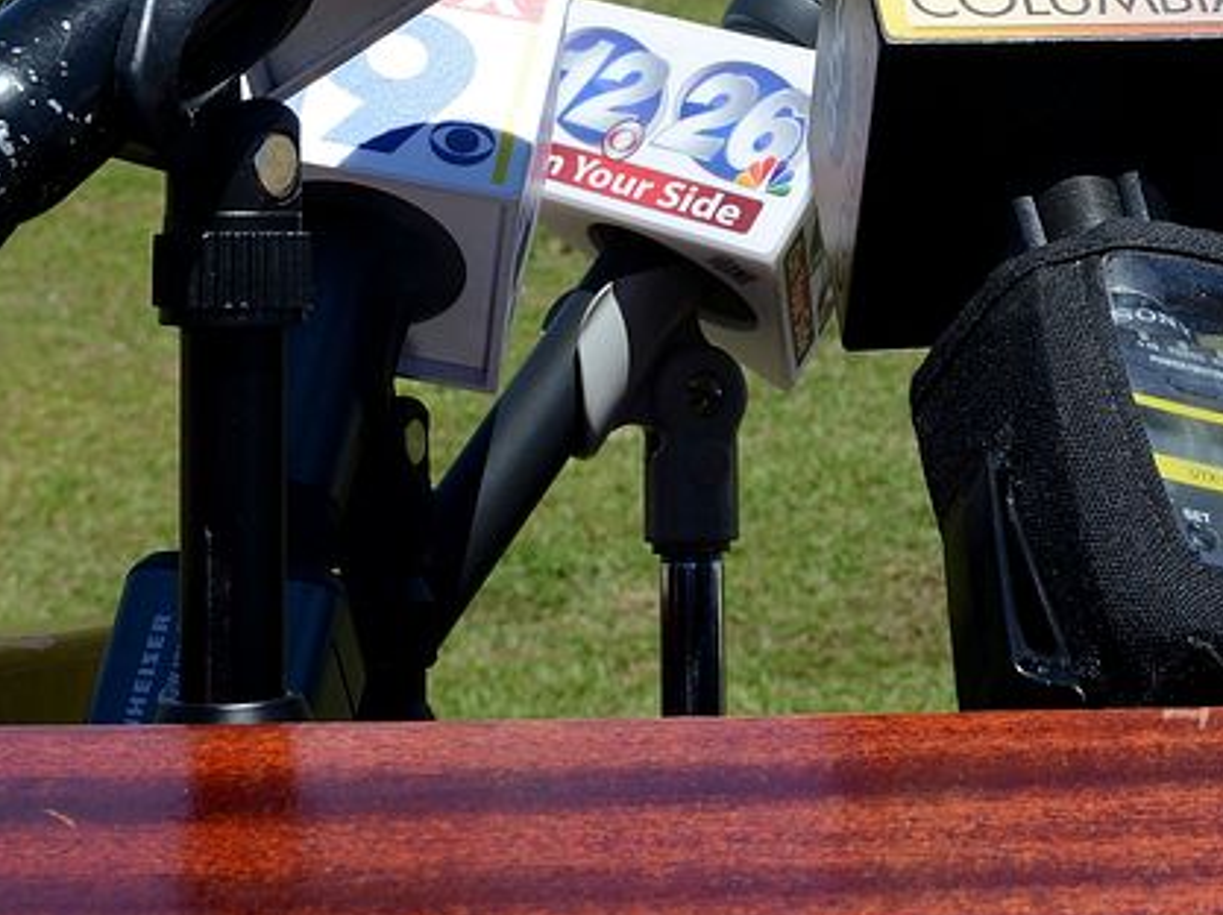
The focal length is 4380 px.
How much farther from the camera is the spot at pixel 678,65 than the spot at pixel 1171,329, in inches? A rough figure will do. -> 12in farther.
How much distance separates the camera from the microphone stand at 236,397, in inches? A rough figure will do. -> Somewhere near 27in.
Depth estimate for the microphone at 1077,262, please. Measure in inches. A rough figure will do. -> 27in from the camera.
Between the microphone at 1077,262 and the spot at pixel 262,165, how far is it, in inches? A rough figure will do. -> 5in or so.
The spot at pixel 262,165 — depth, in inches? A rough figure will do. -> Its depth is about 27in.
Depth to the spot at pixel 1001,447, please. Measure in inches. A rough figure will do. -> About 27in from the camera.
